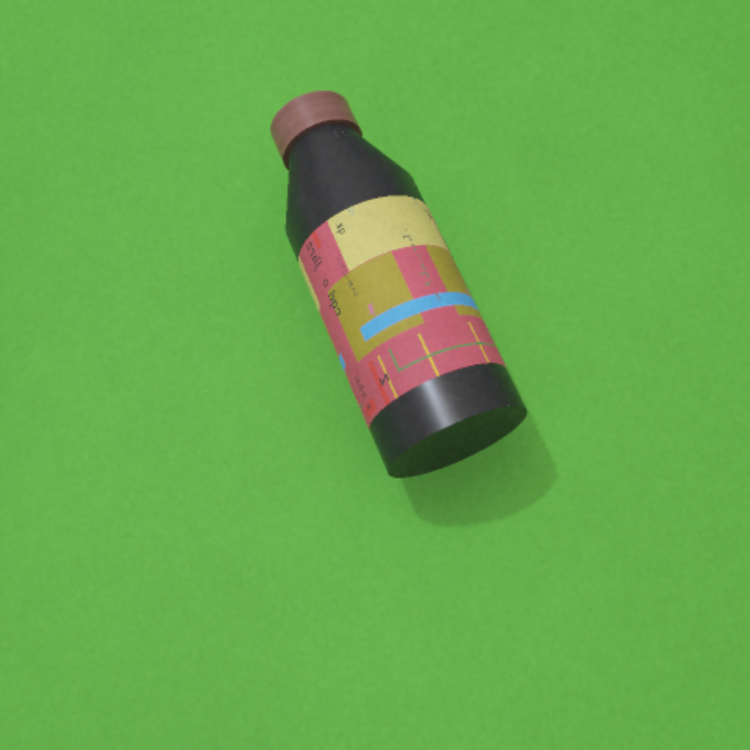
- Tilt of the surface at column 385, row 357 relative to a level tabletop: 30 deg
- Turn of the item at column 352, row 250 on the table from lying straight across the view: 68 deg
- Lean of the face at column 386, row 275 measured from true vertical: 86 deg
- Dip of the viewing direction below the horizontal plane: 70 deg
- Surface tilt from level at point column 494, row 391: 36 deg
